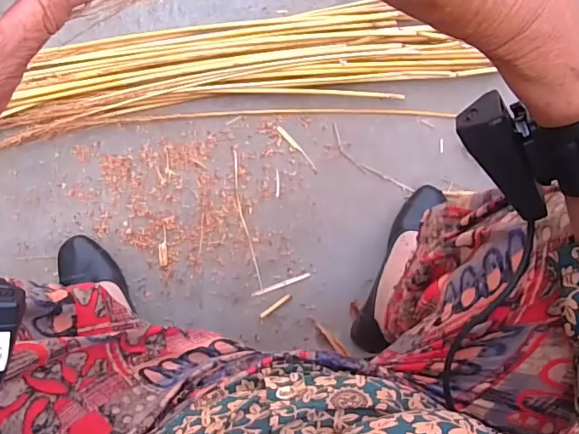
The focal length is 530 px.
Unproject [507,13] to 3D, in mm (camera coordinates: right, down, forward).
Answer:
(96, -83, 196)

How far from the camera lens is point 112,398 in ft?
1.190

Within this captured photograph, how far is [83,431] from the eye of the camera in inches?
13.00

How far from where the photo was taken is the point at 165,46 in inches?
26.38

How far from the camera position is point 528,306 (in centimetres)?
31.9

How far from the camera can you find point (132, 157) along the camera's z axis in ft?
2.252

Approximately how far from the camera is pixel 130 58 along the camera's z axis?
65.9cm

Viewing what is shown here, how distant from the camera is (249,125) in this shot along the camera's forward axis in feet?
2.325

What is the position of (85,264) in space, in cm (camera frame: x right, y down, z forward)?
(-26.5, 6.3, 64.8)

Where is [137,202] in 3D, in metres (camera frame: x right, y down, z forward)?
(-0.203, -0.021, 0.683)

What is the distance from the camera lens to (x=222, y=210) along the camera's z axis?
0.698 m

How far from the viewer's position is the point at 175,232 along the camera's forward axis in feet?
2.261
